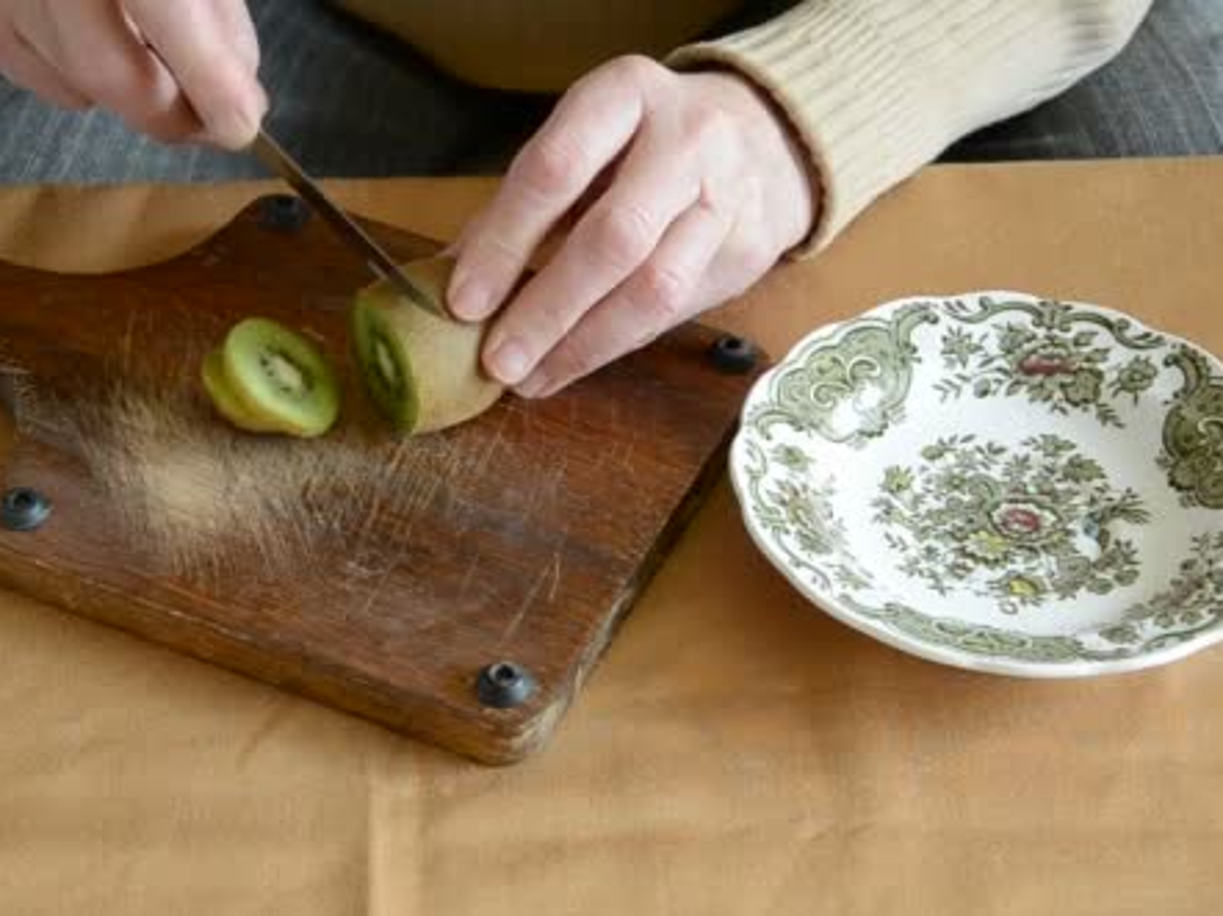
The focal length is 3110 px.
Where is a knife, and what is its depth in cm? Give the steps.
Pixel: (338, 220)
Edge pixels: (258, 139), (444, 314)
Size in the image = √((444 - 258)² + (314 - 139)²) = 255 px
Physical size ≈ 7.7 cm
Depth = focal length · physical size / size in the image = 3110 · 7.7 / 255 = 93.9 cm
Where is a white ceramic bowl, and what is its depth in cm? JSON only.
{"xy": [1019, 485], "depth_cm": 93.3}
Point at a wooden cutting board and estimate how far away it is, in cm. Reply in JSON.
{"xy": [283, 518], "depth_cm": 91.1}
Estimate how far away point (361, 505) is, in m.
0.917
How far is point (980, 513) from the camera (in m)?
0.924
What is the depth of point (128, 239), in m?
1.037
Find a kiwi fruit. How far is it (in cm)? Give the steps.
Pixel: (419, 355)
Edge pixels: (383, 280), (452, 424)
Size in the image = √((452 - 383)² + (424 - 280)²) = 160 px
Physical size ≈ 4.8 cm
Depth = focal length · physical size / size in the image = 3110 · 4.8 / 160 = 93.3 cm
